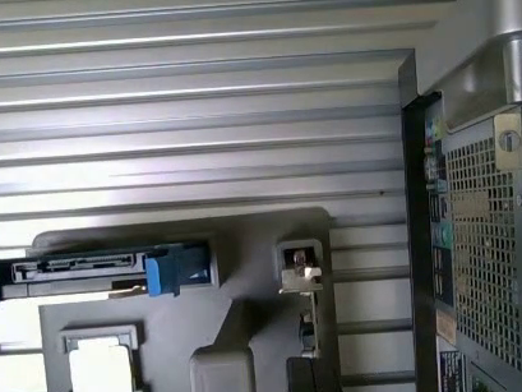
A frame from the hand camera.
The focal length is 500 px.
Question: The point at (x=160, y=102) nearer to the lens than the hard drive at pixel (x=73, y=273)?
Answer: No

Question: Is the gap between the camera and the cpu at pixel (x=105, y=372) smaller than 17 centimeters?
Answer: No

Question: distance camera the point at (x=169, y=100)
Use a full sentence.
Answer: Looking through the camera, the point at (x=169, y=100) is about 37.9 centimeters away.

